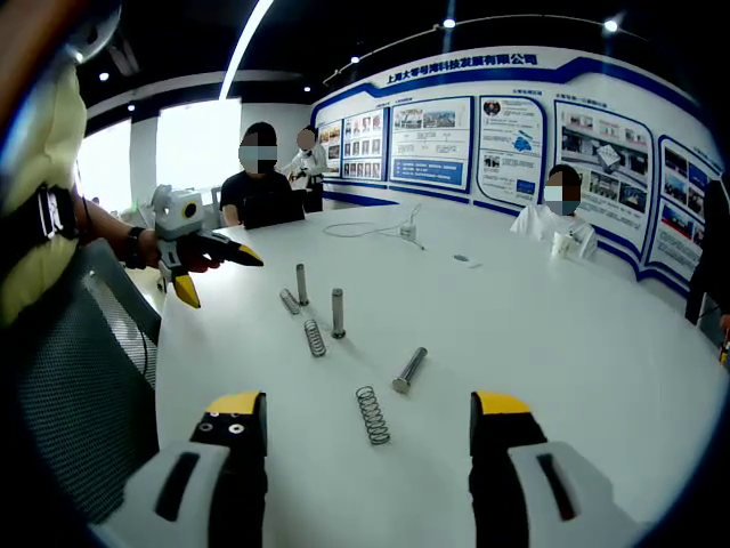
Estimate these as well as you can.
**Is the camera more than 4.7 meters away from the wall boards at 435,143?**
No.

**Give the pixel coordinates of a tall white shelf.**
Not in the image.

